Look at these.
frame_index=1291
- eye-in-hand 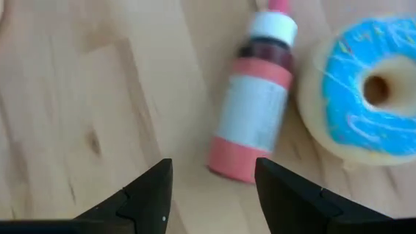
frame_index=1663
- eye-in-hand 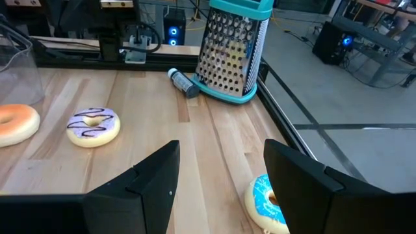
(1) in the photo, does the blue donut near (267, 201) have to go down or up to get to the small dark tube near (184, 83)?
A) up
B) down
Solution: A
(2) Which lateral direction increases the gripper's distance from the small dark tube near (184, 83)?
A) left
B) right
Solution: B
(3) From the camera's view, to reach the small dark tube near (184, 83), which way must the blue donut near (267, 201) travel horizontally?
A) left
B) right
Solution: A
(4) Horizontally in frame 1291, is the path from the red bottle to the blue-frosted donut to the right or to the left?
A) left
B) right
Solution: B
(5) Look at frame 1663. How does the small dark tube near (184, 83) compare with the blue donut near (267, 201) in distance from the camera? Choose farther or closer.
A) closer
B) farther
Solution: B
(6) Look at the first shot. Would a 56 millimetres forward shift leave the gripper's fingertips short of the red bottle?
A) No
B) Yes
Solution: A
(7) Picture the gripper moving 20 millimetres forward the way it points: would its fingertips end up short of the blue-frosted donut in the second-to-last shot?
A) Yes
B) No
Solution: A
